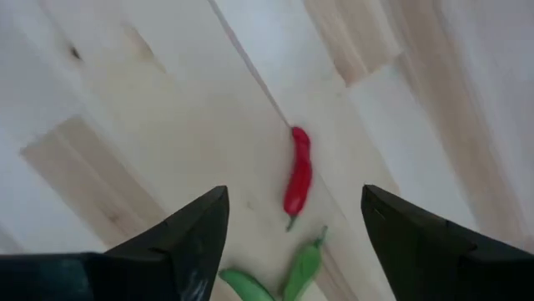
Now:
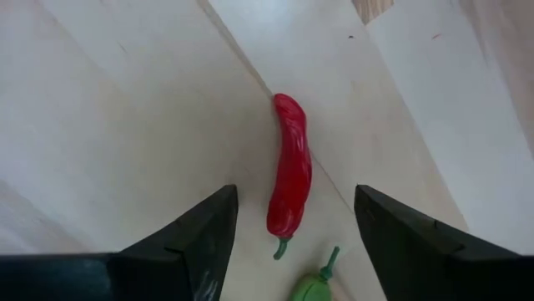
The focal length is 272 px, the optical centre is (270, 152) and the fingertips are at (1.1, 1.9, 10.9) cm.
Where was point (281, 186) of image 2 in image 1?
[293, 182]
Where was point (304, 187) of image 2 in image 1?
[307, 183]
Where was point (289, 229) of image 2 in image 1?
[298, 210]
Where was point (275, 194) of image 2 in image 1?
[289, 187]
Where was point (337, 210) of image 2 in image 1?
[326, 201]
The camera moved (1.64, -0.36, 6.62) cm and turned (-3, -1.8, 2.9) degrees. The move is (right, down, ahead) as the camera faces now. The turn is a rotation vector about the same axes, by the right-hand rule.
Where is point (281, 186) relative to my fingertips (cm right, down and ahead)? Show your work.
In image 1: (293, 182)
Lens distortion: small
With the camera's turn undone = (293, 182) rotated by (3, 1.8, -2.9) degrees = (303, 166)
Parallax in x = 303 - 281 = 22 px
Pixels from centre = 303 - 270 = 33 px
Depth = (focal length * move right - pixels from centre * move ahead) / parallax = (272 * 1.64 - 33 * 6.62) / 22 = (446.08 - 218.46) / 22 = 227.62 / 22 = 10.3 cm
Right of the camera = (x - centre x) * depth / focal length = (281 - 270) * 10.3 / 272 = 0.4 cm
Down from the camera = (y - centre y) * depth / focal length = (186 - 152) * 10.3 / 272 = 1.3 cm
From the fingertips = (right, down, depth) - fingertips = (0.4, 1.3, 10.3) - (1.1, 1.9, 10.9) = (-0.7, -0.6, -0.6) cm
Between the fingers? yes
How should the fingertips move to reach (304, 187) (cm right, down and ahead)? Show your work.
In image 1: (307, 183)
Lens distortion: small
With the camera's turn undone = (307, 183) rotated by (3, 1.8, -2.9) degrees = (317, 167)
Parallax in y = 167 - 187 = -20 px
Pixels from centre = 167 - 152 = 15 px
Depth = (focal length * move down - pixels from centre * move ahead) / parallax = (272 * (-0.36) - 15 * 6.62) / (-20) = (-97.92 - 99.3) / (-20) = -197.22 / (-20) = 9.9 cm
Right of the camera = (x - centre x) * depth / focal length = (304 - 270) * 9.9 / 272 = 1.2 cm
Down from the camera = (y - centre y) * depth / focal length = (187 - 152) * 9.9 / 272 = 1.3 cm
From the fingertips = (right, down, depth) - fingertips = (1.2, 1.3, 9.9) - (1.1, 1.9, 10.9) = (0.1, -0.6, -1.0) cm
Between the fingers? yes
